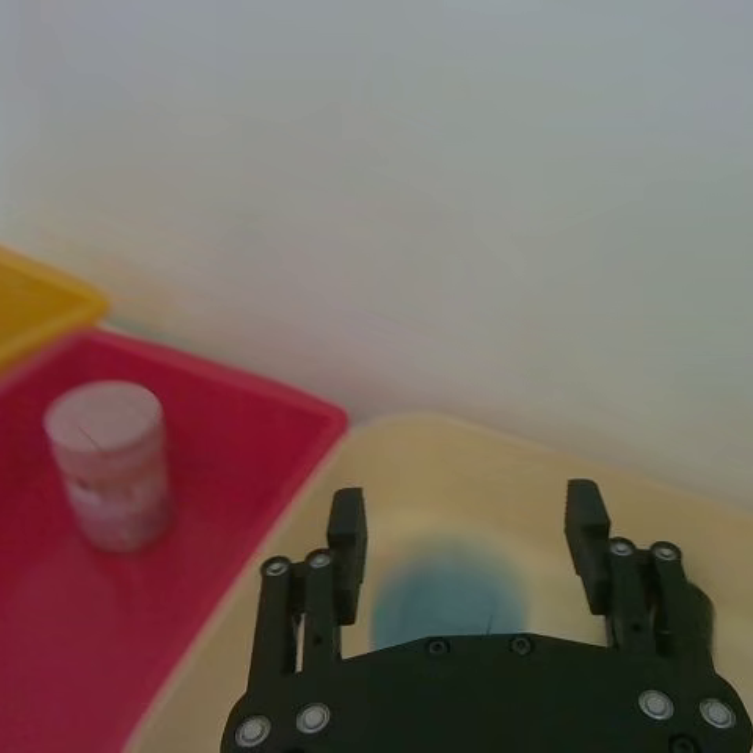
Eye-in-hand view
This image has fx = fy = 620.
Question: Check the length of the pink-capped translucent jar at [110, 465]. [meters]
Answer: 0.089 meters

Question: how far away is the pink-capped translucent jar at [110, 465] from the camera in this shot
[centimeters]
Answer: 28.1 centimeters

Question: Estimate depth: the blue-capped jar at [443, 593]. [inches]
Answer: 13.3 inches

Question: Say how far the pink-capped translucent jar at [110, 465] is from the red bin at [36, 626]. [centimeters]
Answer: 8.6 centimeters

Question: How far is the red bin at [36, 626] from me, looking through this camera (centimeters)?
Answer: 28.6 centimeters

